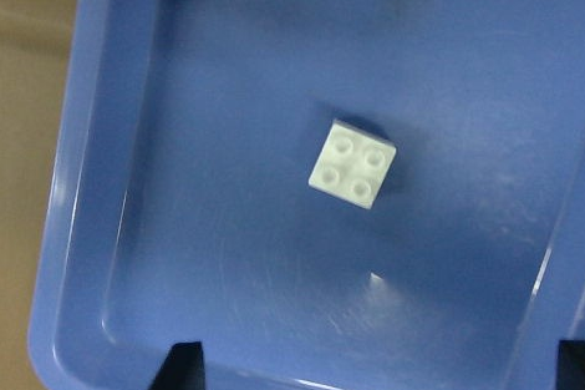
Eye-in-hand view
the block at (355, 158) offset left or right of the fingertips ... Left 0.5 centimetres
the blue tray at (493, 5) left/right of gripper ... Right
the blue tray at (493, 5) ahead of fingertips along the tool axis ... 12.9 centimetres
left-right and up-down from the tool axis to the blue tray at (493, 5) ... Right 6.1 centimetres, then up 10.9 centimetres
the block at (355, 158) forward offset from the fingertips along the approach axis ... 11.5 centimetres
